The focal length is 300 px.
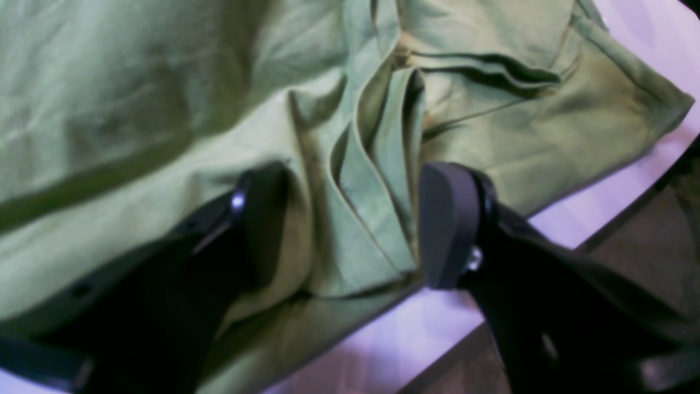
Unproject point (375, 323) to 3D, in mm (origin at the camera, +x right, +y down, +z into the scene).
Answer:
(10, 63, 151)

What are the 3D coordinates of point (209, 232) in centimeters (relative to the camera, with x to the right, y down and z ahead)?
(-3.8, 0.8, 7.7)

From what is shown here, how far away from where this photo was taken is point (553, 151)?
184 mm

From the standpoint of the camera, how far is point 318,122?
0.462ft

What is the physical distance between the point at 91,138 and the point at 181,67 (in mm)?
42

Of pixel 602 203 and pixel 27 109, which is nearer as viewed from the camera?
pixel 27 109

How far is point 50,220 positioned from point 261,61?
104 mm

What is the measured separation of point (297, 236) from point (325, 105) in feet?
0.206

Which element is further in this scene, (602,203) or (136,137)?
(602,203)

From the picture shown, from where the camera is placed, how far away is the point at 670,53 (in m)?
0.268

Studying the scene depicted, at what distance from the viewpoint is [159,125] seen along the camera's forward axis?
0.393 ft

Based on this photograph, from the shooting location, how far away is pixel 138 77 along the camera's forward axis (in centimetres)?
11.1

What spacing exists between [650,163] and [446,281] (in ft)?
0.817

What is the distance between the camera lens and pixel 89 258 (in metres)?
0.108

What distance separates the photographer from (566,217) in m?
0.192

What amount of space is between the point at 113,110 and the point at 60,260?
0.058 metres

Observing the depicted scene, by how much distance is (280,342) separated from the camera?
127 millimetres

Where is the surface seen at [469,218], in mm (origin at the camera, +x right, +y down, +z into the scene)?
(31, 5, 80)

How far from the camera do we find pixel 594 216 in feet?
0.650

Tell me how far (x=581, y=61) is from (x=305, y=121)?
20.4 cm

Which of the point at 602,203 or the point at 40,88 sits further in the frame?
the point at 602,203
